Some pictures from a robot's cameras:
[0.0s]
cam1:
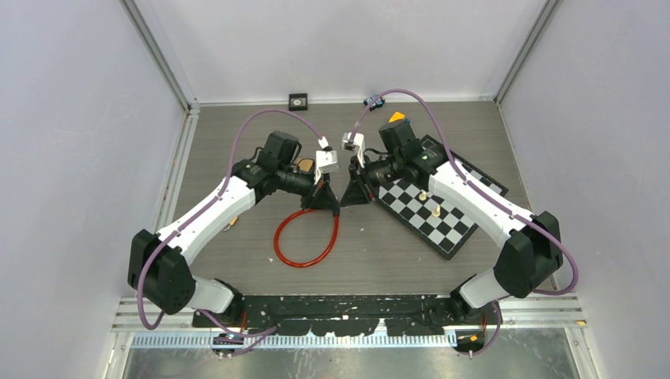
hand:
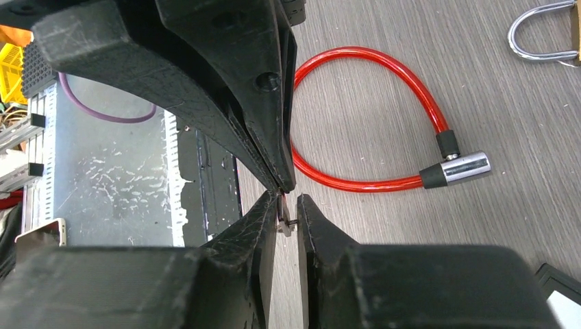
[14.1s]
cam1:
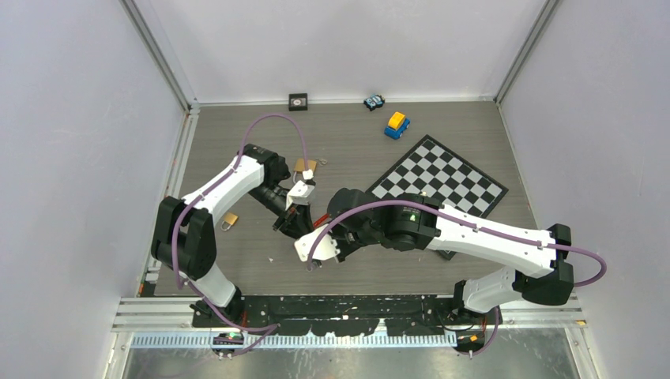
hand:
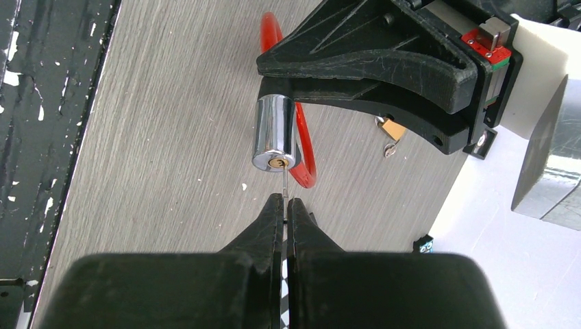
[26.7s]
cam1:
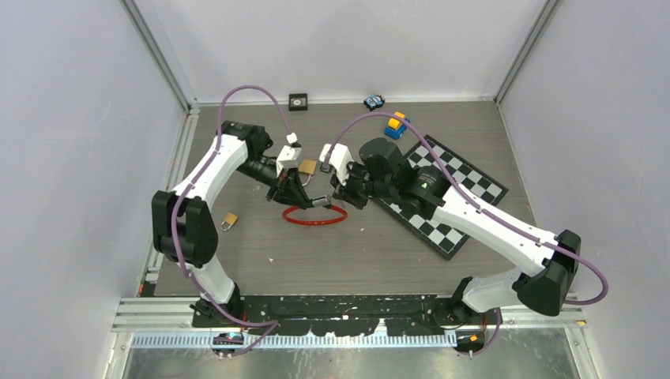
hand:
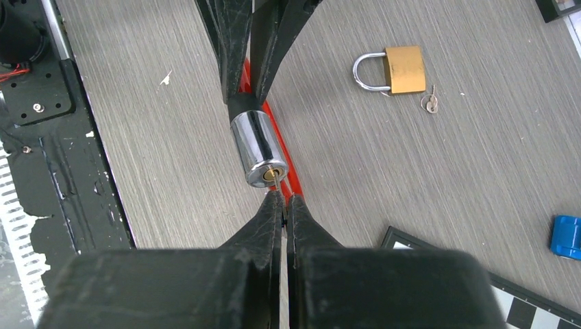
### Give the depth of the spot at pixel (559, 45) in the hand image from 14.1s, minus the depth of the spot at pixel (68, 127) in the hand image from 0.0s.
-0.523 m.

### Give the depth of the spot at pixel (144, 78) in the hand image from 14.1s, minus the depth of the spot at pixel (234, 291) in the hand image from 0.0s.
0.252 m.

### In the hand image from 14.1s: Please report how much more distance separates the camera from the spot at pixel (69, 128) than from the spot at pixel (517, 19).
0.172 m.

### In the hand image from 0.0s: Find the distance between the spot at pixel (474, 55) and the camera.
0.307 m.

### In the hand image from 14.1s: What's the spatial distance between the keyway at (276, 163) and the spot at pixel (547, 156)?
0.115 m.

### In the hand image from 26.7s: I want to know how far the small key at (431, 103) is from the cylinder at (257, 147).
0.353 m.

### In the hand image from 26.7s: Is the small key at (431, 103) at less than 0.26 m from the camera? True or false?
False.

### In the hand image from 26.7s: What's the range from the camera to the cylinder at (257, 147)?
0.157 m.

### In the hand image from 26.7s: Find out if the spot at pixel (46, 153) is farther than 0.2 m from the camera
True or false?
True.

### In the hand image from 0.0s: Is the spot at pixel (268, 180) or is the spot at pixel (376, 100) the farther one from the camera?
The spot at pixel (376, 100).

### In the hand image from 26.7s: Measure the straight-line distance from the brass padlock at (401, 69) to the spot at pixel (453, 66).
0.095 m.

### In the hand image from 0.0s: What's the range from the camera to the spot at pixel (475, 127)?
0.297 m.

